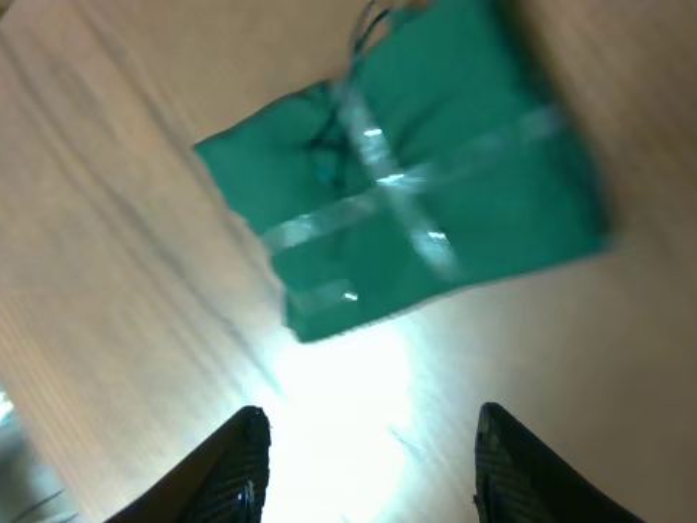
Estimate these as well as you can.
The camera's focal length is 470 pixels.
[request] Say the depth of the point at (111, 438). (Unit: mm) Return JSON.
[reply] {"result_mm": 356}
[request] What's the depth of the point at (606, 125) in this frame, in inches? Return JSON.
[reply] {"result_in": 9.3}
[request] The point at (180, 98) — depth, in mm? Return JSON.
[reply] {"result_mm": 309}
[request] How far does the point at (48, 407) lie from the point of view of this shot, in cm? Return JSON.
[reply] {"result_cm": 37.3}
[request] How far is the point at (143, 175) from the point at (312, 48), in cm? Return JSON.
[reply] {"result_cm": 14.4}
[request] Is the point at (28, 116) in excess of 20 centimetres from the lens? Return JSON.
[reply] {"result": true}
